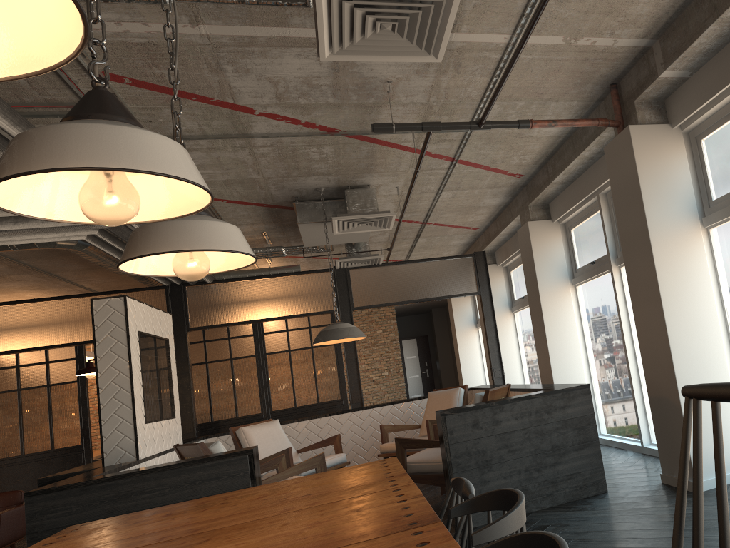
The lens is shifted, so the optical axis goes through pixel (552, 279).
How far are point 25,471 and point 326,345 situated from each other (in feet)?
12.6

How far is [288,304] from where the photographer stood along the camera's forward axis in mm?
7878

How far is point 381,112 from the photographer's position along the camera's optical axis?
4.48m

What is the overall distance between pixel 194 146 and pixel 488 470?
3.31 meters

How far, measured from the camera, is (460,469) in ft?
13.7

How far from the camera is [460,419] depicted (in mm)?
4242

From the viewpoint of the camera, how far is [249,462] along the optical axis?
3.77 meters

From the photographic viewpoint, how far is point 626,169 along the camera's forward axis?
14.8 ft

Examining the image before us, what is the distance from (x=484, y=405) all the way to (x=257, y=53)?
2687 millimetres

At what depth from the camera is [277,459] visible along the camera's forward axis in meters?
5.01

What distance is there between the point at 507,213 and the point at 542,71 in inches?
147

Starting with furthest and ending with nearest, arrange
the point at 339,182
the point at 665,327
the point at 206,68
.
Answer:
the point at 339,182 > the point at 665,327 > the point at 206,68

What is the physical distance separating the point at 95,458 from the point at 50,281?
106 inches

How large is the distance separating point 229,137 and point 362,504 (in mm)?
3785

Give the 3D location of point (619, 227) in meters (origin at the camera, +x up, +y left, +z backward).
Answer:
(0.42, -0.53, -4.73)

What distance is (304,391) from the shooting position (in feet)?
28.6

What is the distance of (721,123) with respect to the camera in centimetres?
426

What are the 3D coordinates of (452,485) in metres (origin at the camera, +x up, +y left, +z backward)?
(-0.76, 0.37, -2.21)

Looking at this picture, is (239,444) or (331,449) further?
(331,449)

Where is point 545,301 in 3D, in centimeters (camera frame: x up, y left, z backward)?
(-25, 9, -693)

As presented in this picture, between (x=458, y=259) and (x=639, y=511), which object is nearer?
(x=639, y=511)

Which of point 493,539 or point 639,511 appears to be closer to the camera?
point 493,539

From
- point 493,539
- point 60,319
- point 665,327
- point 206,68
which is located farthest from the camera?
point 60,319
